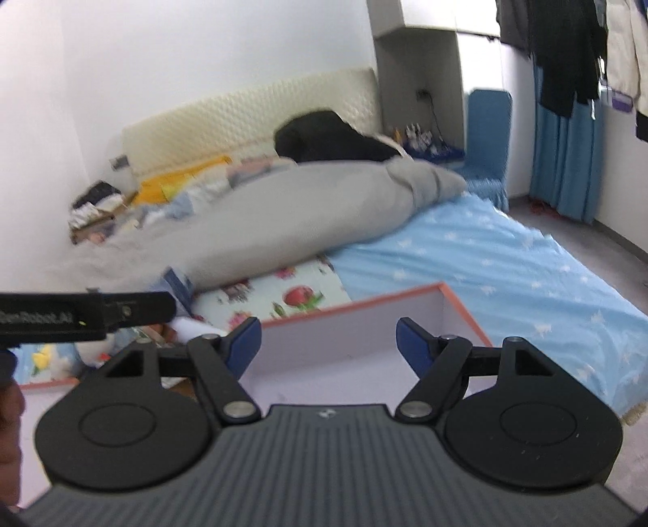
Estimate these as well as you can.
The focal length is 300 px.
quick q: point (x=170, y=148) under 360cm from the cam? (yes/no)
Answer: Yes.
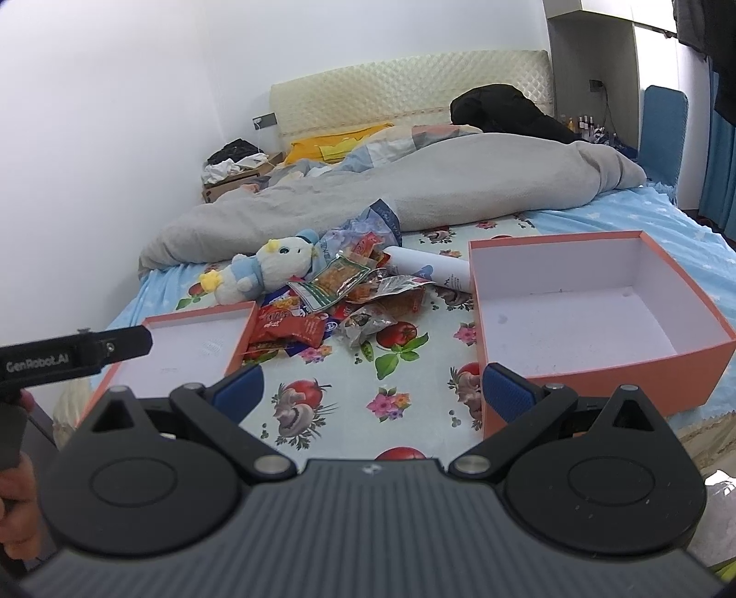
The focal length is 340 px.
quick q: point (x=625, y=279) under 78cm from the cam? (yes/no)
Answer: Yes.
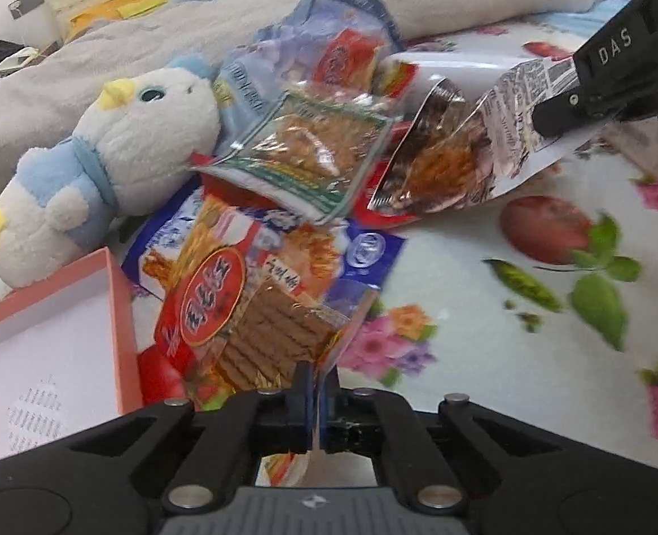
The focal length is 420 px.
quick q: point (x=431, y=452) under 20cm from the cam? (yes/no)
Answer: Yes.
